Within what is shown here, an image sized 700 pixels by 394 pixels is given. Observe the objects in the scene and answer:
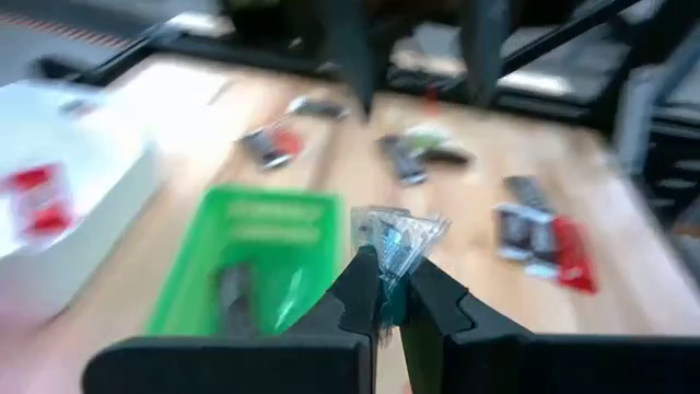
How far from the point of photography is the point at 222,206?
0.985 ft

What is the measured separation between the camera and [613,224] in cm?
40.7

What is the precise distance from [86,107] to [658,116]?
31.56 inches

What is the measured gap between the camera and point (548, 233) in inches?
14.53

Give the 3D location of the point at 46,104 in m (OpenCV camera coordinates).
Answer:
(-0.295, -0.092, 0.337)

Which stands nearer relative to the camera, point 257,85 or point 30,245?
point 30,245

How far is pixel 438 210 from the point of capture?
389 mm

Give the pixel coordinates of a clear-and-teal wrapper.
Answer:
(396, 243)

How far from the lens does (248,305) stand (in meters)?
0.270

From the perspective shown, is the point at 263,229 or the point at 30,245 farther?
the point at 263,229

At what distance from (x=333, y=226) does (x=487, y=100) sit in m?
0.173

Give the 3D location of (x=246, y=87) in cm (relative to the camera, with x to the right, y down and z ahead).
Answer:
(-16.0, -17.0, 52.9)

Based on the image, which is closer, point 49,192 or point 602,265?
point 49,192

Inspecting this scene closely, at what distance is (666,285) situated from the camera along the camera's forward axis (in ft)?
1.151

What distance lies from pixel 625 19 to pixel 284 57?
498 mm

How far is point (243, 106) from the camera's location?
1.606 feet

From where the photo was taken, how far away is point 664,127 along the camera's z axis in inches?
21.73

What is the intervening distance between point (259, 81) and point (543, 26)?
43.5cm
